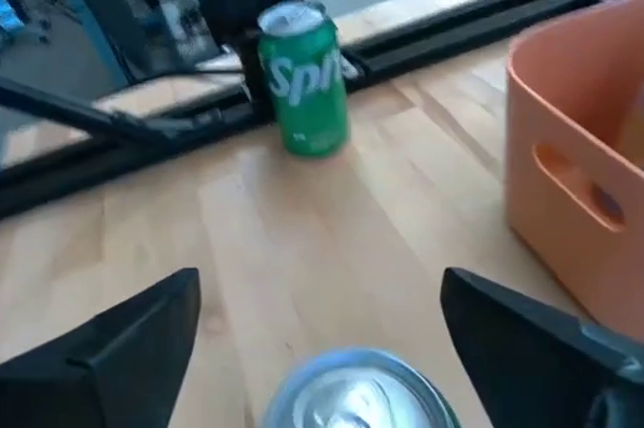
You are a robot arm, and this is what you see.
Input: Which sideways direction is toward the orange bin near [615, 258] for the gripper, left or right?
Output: right
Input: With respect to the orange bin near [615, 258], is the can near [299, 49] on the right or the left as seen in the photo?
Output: left
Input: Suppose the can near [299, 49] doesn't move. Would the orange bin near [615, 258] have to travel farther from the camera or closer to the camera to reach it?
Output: farther
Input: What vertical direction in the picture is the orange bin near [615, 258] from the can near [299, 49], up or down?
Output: down
